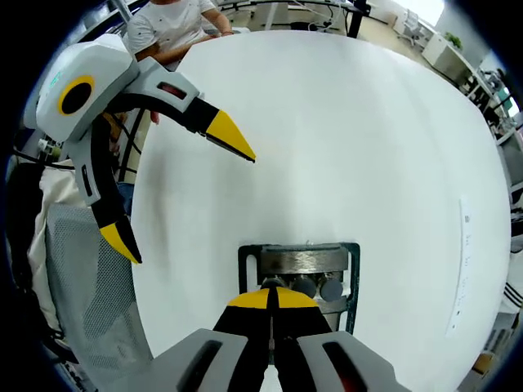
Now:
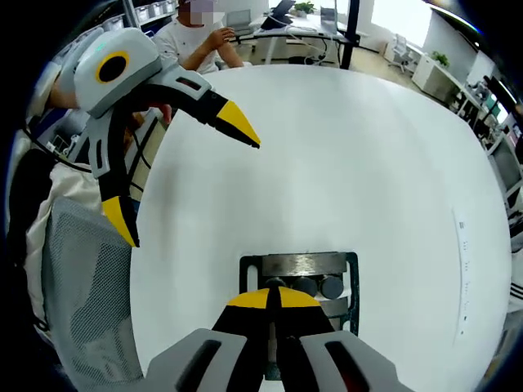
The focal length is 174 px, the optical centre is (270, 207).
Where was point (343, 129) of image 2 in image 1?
[350, 106]
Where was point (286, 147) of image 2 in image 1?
[286, 126]
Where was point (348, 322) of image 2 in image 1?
[346, 312]
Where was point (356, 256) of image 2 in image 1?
[359, 248]
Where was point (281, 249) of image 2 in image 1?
[281, 239]
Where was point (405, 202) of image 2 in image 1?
[412, 191]
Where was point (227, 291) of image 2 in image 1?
[227, 282]
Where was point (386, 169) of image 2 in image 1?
[395, 153]
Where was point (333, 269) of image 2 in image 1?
[334, 268]
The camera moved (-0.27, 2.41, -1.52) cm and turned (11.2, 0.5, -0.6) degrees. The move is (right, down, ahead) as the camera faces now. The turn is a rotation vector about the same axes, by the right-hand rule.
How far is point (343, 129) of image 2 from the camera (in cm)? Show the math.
In image 1: (350, 106)
Lens distortion: too large to triangulate
Depth ≈ 26.3 cm
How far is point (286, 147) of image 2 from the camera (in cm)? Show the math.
In image 1: (286, 126)
Lens distortion: too large to triangulate
Depth ≈ 25.0 cm
